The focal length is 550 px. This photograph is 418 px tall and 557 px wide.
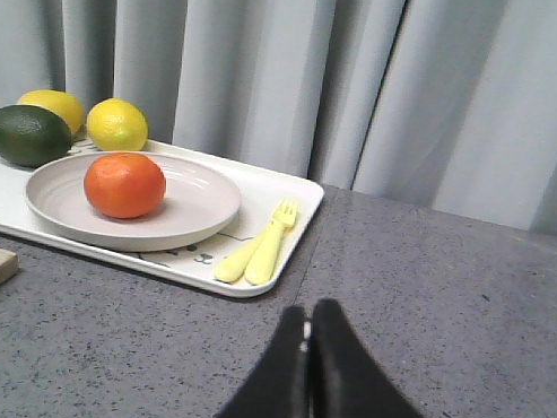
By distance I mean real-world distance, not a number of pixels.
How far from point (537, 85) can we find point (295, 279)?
1.179 feet

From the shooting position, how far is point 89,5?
0.727 metres

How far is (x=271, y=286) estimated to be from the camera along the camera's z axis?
0.456 metres

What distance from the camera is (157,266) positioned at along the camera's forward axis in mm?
456

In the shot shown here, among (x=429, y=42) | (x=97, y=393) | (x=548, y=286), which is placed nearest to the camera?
(x=97, y=393)

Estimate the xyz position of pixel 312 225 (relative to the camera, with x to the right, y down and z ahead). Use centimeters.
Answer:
(3.7, 1.8, 59.9)

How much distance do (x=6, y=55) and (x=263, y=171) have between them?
0.380 meters

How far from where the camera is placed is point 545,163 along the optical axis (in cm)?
63.1

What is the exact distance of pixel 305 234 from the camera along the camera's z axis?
22.69 inches

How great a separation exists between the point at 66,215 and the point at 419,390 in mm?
354

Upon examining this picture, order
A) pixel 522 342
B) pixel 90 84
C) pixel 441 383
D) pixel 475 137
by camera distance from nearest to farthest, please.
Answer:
1. pixel 441 383
2. pixel 522 342
3. pixel 475 137
4. pixel 90 84

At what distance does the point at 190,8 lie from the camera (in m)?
0.675

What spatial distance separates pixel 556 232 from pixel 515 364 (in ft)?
1.054

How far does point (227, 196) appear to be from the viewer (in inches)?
23.79

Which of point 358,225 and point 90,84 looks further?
point 90,84

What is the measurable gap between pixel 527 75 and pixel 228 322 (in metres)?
0.436

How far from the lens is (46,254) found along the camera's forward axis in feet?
1.574

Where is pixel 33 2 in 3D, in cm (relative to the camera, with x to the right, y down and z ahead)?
(-31.1, -26.3, 72.5)

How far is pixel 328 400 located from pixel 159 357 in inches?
12.55

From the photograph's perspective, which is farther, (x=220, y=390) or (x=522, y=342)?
(x=522, y=342)

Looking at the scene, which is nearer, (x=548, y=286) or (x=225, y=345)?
(x=225, y=345)

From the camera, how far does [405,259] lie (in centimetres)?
55.3

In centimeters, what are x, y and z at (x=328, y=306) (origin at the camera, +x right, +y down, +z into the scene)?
(1.0, 2.0, 11.3)
